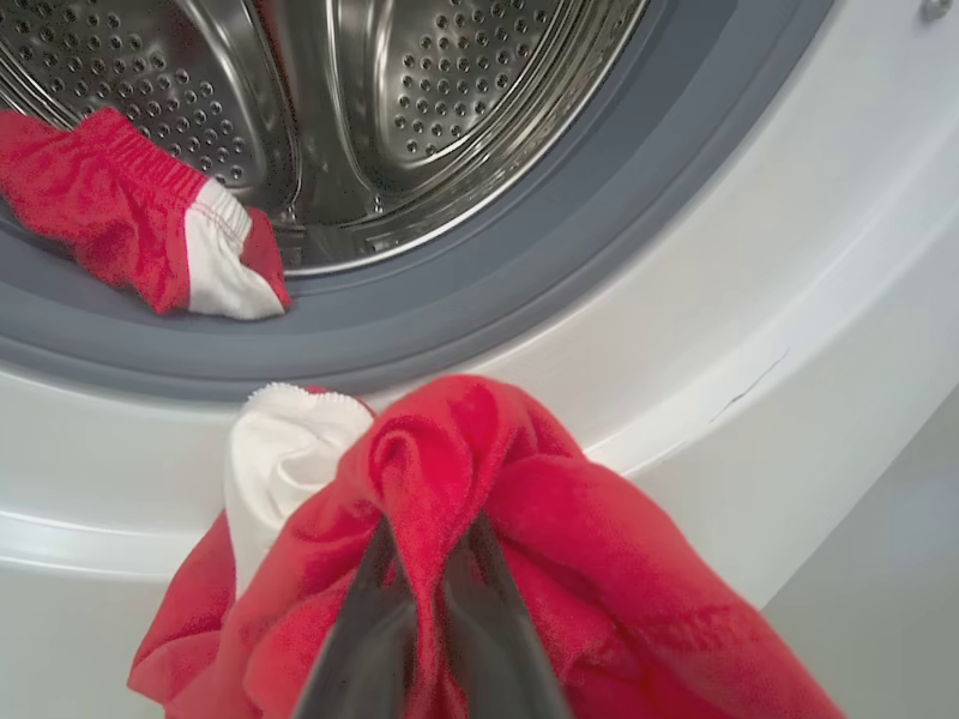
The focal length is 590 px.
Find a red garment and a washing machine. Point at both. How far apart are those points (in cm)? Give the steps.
Red garment: at (98, 189), depth: about 20.4 cm
Washing machine: at (705, 213), depth: about 19.9 cm
Offset across the image: about 21.0 cm
Depth offset = 20.4 - 19.9 = 0.5 cm
Distance = sqrt(offset across the image^2 + depth offset^2) = sqrt(21.0^2 + 0.5^2) = 21.0 cm
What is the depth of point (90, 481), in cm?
22.1
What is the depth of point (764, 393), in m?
0.233
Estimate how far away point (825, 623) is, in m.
0.534
